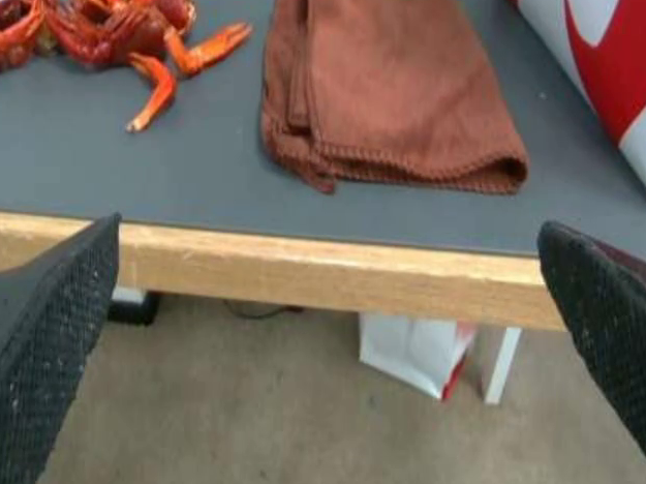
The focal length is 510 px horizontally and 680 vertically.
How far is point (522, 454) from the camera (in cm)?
98.5
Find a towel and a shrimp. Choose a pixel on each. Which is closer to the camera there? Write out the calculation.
Towel: at (388, 84), depth ~ 30.8 cm
Shrimp: at (34, 21), depth ~ 34.4 cm
Compare the depths: 30.8 < 34.4
Closer to the camera: towel
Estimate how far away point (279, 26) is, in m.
0.377
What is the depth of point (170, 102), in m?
0.314
